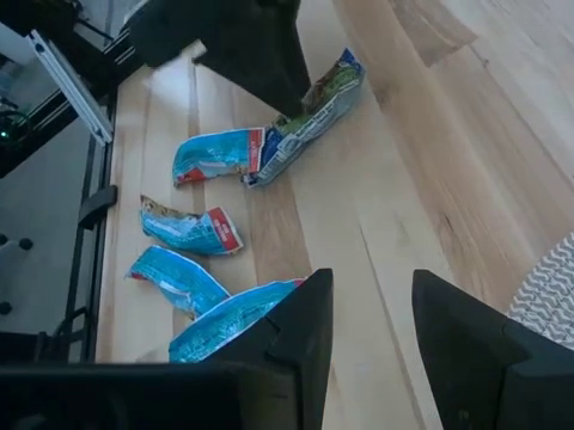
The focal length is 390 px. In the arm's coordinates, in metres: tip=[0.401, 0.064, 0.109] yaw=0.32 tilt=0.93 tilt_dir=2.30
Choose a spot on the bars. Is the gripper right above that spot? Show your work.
Bars: at (217, 227)
Where the gripper would land: (463, 344)
Error right in the picture ≈ -0.165 m
Error up in the picture ≈ 0.094 m
Picture right, in the arm's axes = (cos(yaw), sin(yaw)) = (cos(0.32), sin(0.32)) = (0.949, 0.315)
Picture up, in the arm's axes = (-sin(yaw), cos(yaw)) = (-0.315, 0.949)
Move = error right × picture right + error up × picture up = -0.165 × (0.949, 0.315) + 0.094 × (-0.315, 0.949) = (-0.186, 0.037) m
New position = tip + move = (0.401, 0.064) + (-0.186, 0.037) = (0.215, 0.101) m
Distance to move = √((-0.186)² + 0.037²) = 0.190 m
Lined up (within 0.02 m)? 0.190 ≥ 0.02, so no
